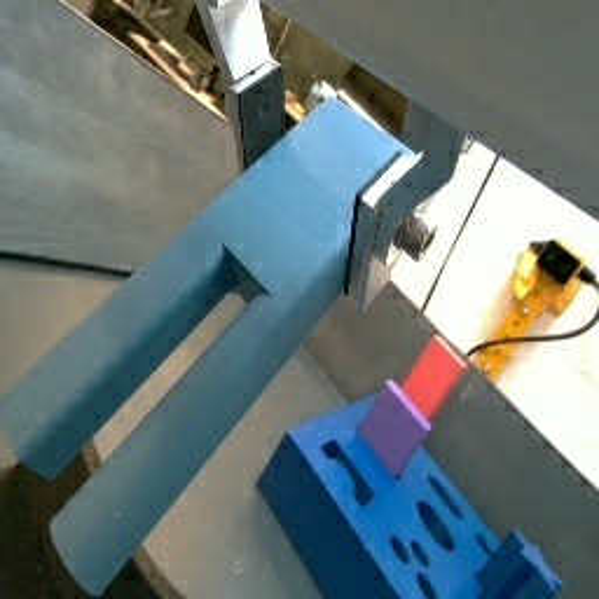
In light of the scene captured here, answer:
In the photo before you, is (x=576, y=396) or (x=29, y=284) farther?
(x=576, y=396)

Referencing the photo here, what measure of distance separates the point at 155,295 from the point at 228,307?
1.148 ft

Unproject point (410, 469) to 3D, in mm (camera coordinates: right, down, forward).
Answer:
(129, 139, 397)

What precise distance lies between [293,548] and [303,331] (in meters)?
0.181

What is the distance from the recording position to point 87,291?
349mm

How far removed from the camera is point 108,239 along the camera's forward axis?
0.389m

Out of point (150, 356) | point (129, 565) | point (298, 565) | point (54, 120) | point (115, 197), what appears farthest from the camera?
point (115, 197)

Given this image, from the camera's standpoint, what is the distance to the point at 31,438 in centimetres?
14.4

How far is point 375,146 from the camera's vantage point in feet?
0.675

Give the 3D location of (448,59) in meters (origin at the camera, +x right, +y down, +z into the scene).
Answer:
(0.043, -0.050, 0.101)

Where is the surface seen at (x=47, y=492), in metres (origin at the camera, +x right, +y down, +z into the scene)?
(-0.122, 0.073, 0.181)

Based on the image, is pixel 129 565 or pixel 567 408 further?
pixel 567 408

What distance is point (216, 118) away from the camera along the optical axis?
57.1cm

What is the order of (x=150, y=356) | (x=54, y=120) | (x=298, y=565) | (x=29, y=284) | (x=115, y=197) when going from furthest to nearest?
(x=115, y=197), (x=54, y=120), (x=29, y=284), (x=298, y=565), (x=150, y=356)

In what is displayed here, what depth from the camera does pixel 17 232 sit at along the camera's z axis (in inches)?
12.40

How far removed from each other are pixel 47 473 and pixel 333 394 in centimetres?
42.1

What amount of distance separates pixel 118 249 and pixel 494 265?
1.731 feet

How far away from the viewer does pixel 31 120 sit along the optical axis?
334 millimetres

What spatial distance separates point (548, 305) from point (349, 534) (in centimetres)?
40.8

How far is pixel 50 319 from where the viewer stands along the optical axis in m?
0.296

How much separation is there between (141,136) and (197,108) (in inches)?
4.76

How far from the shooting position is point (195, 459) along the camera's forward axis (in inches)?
5.87

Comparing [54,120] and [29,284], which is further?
[54,120]
